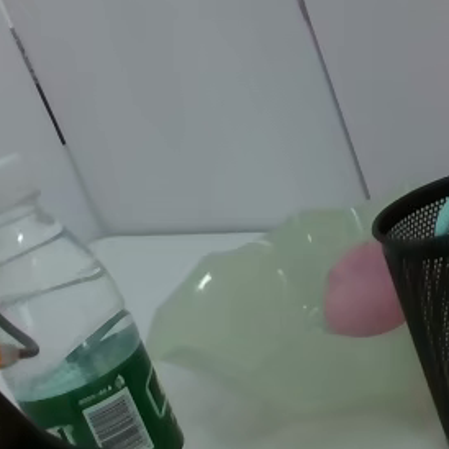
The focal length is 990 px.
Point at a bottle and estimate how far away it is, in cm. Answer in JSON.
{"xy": [90, 387], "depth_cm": 41.7}
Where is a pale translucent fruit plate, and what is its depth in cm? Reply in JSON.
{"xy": [243, 322], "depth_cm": 58.3}
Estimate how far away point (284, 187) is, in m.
0.808
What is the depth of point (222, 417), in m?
0.536
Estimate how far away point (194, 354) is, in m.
0.494
